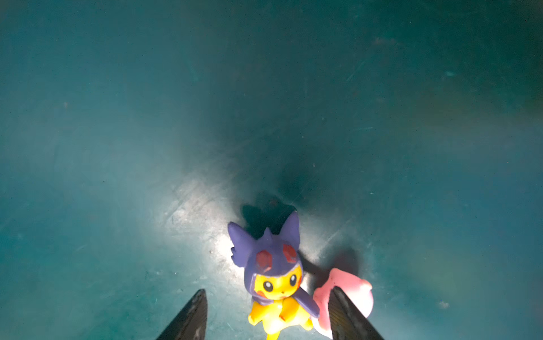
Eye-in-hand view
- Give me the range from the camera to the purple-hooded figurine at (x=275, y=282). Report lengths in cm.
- 10.4 centimetres
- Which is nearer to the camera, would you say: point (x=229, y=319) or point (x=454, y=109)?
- point (x=454, y=109)
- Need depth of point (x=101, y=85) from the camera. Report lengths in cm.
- 11.4 centimetres
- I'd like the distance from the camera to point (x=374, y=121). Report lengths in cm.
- 11.5 centimetres
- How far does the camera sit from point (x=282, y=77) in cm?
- 11.1 centimetres
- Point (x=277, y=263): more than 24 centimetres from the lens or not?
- no
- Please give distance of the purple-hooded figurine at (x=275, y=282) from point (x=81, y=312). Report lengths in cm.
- 16.4 centimetres
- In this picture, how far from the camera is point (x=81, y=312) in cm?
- 14.9 centimetres
